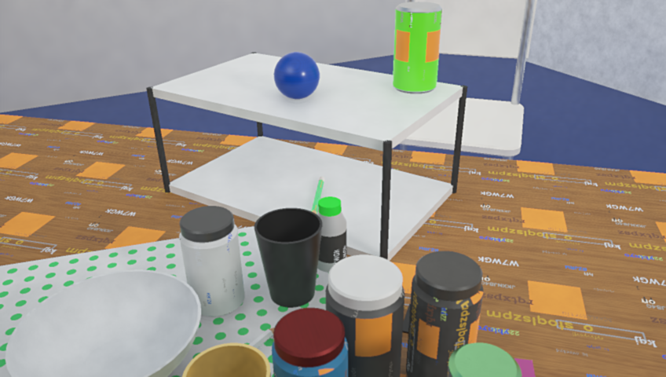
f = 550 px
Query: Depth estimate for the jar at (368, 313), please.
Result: 48.5 cm
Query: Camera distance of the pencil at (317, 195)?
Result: 87.5 cm
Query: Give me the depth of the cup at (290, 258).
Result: 62.1 cm
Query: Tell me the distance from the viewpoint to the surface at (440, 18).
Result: 77.2 cm
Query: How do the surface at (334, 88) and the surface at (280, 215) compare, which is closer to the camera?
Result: the surface at (280, 215)
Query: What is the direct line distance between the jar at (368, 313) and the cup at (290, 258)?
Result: 16.1 cm
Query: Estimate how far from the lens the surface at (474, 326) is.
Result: 51.0 cm
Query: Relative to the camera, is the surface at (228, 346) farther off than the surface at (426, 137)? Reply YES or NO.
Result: NO
